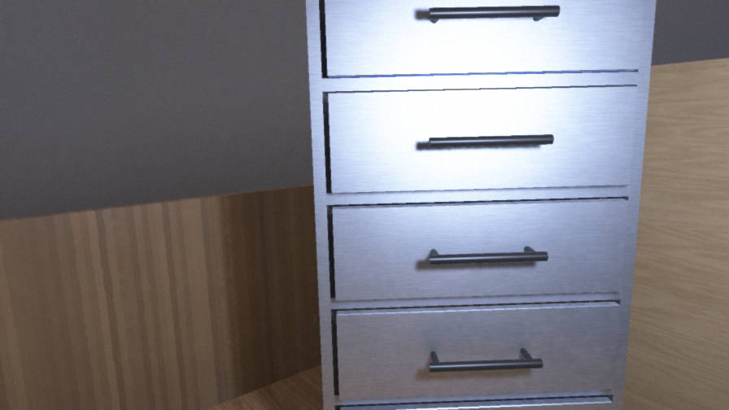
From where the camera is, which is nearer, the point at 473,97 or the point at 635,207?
the point at 473,97

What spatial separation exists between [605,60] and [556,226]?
19.1 centimetres

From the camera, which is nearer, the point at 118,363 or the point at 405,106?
the point at 405,106

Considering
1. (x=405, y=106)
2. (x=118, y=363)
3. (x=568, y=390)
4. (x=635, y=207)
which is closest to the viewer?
(x=405, y=106)

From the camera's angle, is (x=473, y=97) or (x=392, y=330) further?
(x=392, y=330)

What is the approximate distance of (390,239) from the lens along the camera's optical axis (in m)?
0.54

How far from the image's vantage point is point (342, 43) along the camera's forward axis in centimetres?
49.8

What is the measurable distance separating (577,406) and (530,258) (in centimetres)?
22.5

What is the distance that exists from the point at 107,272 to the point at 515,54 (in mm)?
713

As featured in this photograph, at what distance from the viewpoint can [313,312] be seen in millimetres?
1045

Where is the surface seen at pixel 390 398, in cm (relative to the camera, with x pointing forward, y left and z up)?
(58.6, -3.4, -24.5)

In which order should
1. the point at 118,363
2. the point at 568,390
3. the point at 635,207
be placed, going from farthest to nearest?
the point at 118,363 > the point at 568,390 > the point at 635,207

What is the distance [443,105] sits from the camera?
512 mm

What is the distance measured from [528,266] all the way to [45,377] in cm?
76.1

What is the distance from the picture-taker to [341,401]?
585 mm

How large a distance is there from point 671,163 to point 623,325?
452mm

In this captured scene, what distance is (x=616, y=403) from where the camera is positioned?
59.6 cm

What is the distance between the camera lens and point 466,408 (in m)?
0.58

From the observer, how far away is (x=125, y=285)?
0.80 m

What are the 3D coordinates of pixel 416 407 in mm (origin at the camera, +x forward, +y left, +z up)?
(580, -65, -254)

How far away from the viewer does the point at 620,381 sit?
591mm

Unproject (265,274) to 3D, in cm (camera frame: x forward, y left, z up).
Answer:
(96.0, 20.5, -14.4)

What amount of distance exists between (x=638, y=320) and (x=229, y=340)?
2.751 ft
